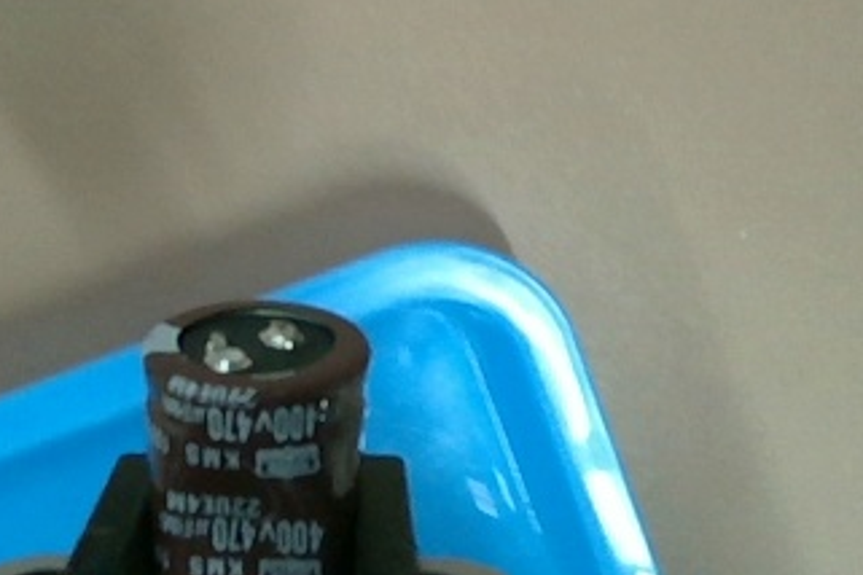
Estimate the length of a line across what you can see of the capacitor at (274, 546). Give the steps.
Real span ≈ 2.5 cm
Endpoints: (157, 546), (353, 546)
Apparent span = 353 − 157 = 196 px
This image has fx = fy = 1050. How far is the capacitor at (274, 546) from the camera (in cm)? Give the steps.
Depth = focal length × real span / apparent span = 1050 × 2.5 / 196 = 13.4 cm
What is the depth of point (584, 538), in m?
0.263
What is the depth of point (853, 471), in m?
0.295
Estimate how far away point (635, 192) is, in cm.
27.8
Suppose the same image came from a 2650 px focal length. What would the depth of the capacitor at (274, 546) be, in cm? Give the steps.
Depth = focal length × real span / apparent span = 2650 × 2.5 / 196 = 33.8 cm
